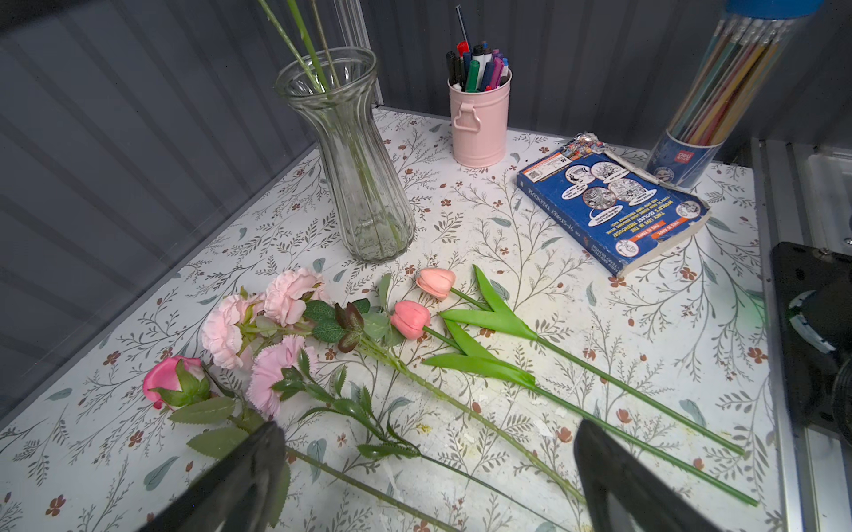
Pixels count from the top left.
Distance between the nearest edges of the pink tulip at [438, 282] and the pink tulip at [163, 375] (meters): 0.246
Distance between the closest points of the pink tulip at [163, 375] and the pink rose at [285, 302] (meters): 0.086
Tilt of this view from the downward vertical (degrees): 38
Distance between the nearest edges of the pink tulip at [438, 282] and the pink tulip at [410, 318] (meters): 0.022
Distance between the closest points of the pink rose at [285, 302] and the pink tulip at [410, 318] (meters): 0.093
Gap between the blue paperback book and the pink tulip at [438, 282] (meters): 0.160
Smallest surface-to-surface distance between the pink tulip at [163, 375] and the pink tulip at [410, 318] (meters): 0.208
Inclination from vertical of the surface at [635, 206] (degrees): 86
